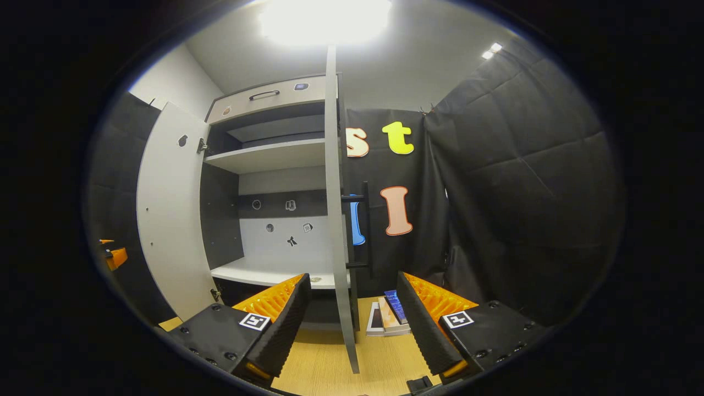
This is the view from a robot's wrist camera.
[INFO] the spot at pixel (446, 188)/the spot at pixel (328, 113) closer to camera: The spot at pixel (328, 113)
[INFO] more remote of the spot at pixel (262, 221) and the spot at pixel (355, 168): The spot at pixel (355, 168)
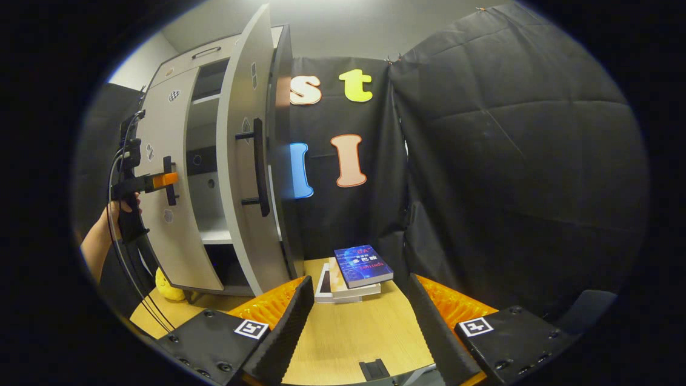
[INFO] the spot at pixel (368, 137)/the spot at pixel (318, 322) closer to camera: The spot at pixel (318, 322)
[INFO] more remote of the spot at pixel (213, 155) and the spot at pixel (464, 329): The spot at pixel (213, 155)
